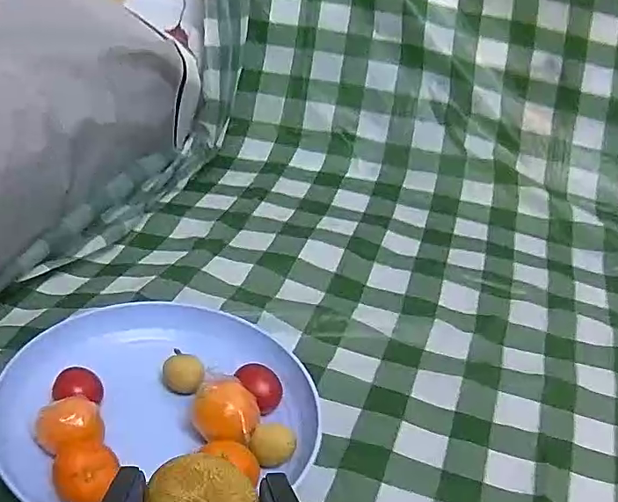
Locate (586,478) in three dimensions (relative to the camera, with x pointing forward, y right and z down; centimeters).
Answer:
(38.8, 18.8, 14.2)

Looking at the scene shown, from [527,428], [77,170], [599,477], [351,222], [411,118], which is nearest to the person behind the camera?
[599,477]

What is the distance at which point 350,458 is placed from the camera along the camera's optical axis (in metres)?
0.38

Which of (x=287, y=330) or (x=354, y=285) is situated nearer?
(x=287, y=330)

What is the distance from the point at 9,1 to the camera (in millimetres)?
566

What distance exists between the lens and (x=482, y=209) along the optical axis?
66.0 centimetres

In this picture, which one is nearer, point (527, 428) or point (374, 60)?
point (527, 428)

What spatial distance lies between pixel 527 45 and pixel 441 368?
39.6cm

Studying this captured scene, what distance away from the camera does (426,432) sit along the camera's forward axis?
41.2cm

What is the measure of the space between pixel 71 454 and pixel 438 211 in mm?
448

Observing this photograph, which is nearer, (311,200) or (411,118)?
(311,200)

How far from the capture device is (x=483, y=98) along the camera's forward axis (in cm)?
68.9

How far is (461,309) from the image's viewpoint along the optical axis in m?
0.53

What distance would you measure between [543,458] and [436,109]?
16.47 inches

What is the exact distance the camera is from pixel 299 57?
725 millimetres

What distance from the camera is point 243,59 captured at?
2.246ft

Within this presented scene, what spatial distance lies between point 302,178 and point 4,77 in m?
0.32

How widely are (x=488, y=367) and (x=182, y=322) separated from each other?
0.746 feet

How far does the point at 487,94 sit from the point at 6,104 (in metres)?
0.48

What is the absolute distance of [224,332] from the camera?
17.52 inches

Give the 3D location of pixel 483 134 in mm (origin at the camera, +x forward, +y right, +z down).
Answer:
(693, 191, -128)

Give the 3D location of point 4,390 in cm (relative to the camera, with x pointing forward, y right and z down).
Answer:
(36.3, -18.4, 8.3)

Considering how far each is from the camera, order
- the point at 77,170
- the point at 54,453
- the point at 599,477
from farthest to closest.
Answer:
the point at 77,170, the point at 599,477, the point at 54,453
